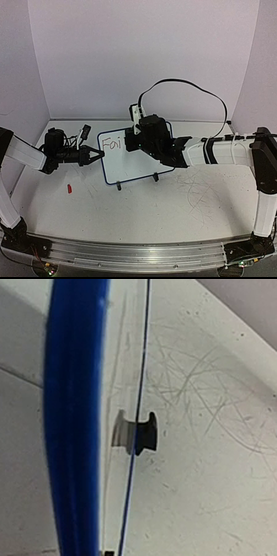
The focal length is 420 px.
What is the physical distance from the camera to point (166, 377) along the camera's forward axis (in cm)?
44.8

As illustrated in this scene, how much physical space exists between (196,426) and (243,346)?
27.7 centimetres

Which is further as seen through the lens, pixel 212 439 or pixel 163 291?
pixel 163 291

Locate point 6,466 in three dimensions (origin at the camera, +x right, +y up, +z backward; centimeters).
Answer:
(-8.3, -3.3, -25.8)

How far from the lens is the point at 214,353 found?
56.3cm

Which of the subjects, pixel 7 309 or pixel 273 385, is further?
pixel 273 385

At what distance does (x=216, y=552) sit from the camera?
327mm

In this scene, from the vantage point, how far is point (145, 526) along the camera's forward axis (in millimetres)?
299

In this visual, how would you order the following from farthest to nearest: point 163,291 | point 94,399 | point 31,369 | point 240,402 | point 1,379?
point 163,291
point 240,402
point 31,369
point 1,379
point 94,399

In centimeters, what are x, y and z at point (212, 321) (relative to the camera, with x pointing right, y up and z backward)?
(11.6, 14.7, -63.4)

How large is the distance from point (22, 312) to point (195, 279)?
47.9 centimetres

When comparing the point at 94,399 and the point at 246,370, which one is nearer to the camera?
the point at 94,399

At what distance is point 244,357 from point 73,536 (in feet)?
1.96

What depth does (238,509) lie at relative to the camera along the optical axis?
0.38 meters

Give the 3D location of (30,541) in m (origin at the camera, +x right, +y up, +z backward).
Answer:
(-0.062, -0.075, -0.236)

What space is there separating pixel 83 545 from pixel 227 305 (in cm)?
76.4

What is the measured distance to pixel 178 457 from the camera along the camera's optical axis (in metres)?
0.37

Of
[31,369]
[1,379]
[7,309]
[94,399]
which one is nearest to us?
[94,399]

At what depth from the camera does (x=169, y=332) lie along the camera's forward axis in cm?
52.0

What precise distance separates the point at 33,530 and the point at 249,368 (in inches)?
17.73

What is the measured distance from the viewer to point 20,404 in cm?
29.7

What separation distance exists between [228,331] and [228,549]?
0.41 meters

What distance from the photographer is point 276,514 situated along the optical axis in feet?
1.35
